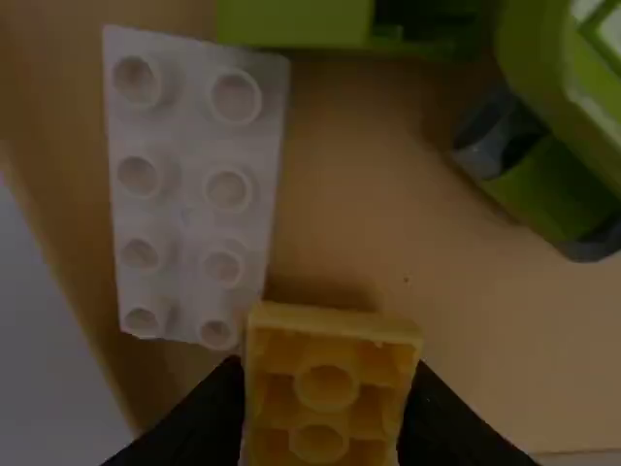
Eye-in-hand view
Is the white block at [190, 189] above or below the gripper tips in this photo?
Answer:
Above.
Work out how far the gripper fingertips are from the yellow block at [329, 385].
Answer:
26 millimetres.
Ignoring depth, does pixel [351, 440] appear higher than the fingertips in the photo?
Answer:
No.
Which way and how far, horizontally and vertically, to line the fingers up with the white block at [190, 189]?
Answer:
Left 26 millimetres, then up 48 millimetres.
